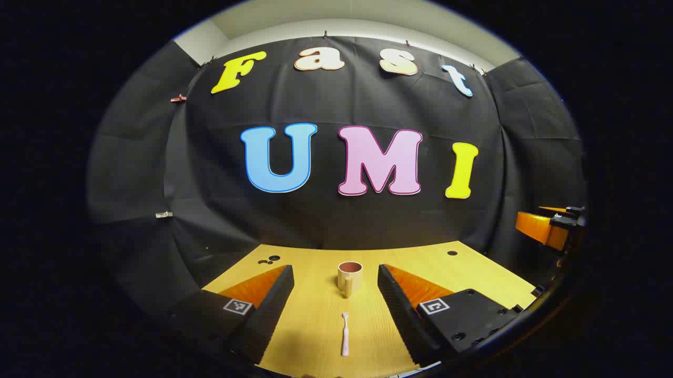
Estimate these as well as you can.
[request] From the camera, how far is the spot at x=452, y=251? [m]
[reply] 0.657m
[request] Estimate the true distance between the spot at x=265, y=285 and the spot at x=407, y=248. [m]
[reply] 0.821m
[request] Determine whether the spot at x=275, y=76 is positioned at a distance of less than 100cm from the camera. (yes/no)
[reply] yes
